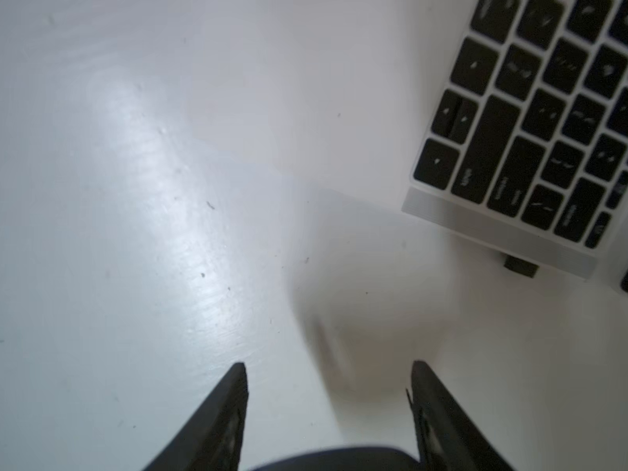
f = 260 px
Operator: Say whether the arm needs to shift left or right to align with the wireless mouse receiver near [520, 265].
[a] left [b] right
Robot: [b] right
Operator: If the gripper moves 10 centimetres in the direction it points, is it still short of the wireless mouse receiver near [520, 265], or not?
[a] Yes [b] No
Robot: [b] No
